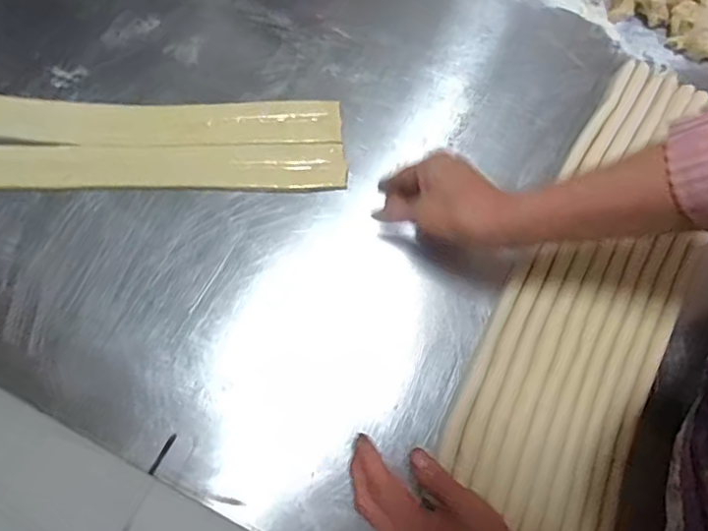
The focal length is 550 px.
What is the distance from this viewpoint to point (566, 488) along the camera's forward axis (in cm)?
44.0

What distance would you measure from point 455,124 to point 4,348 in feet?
1.502

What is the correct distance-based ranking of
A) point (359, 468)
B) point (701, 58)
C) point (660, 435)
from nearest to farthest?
point (359, 468)
point (660, 435)
point (701, 58)

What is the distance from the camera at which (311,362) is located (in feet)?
1.597

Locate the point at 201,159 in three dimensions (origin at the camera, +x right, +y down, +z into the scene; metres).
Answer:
(-0.145, -0.101, 0.536)

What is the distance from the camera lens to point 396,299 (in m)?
0.509

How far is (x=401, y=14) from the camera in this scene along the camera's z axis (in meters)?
0.594

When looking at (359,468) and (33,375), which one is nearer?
(359,468)

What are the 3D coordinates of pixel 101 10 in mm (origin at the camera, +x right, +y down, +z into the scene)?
(-266, -270, 600)

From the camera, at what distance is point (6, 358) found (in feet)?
1.595

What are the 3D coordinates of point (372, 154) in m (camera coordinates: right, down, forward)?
(0.018, -0.110, 0.550)

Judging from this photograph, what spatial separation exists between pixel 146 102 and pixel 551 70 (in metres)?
0.414

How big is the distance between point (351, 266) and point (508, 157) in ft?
0.627

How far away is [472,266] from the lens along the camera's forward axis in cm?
50.7

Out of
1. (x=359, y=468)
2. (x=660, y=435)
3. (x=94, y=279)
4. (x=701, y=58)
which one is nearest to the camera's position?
(x=359, y=468)

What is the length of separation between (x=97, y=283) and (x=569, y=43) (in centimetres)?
53.1

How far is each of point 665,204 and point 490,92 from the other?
10.58 inches

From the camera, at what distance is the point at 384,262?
52.4 cm

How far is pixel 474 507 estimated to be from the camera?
38.8cm

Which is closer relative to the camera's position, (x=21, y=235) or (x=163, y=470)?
(x=163, y=470)

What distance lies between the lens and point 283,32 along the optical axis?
1.914 ft

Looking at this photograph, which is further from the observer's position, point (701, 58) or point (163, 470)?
point (701, 58)

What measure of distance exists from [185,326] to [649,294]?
0.407 m
